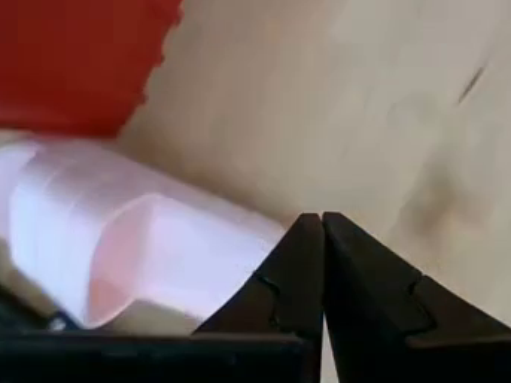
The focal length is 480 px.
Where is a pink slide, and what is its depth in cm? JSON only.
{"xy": [125, 240], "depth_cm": 28.7}
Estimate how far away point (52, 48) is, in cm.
23.3
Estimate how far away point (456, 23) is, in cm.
30.7
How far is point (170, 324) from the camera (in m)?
0.338
